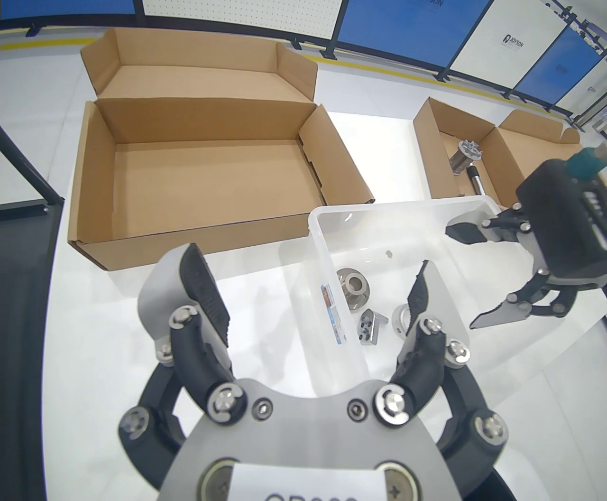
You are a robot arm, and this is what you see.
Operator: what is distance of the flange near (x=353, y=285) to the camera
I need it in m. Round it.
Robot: About 0.30 meters from the camera.
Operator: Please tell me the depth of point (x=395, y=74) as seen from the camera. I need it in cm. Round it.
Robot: 193 centimeters, roughly.
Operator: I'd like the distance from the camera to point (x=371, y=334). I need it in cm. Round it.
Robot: Point (x=371, y=334) sits about 27 centimeters away.
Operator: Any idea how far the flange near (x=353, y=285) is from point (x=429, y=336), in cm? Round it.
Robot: About 22 centimeters apart.
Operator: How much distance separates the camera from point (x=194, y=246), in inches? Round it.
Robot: The camera is 4 inches from point (x=194, y=246).
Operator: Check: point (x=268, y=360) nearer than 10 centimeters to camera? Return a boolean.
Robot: False
